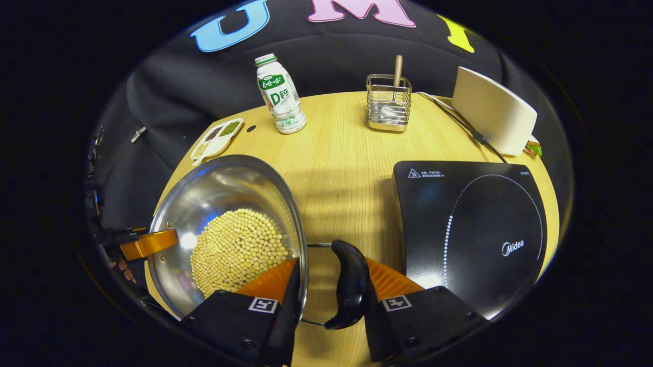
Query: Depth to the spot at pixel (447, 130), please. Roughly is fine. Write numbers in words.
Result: Two hundred sixty millimetres.
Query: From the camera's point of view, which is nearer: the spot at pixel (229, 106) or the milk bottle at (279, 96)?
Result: The milk bottle at (279, 96).
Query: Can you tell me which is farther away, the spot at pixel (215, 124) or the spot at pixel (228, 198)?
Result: The spot at pixel (215, 124).
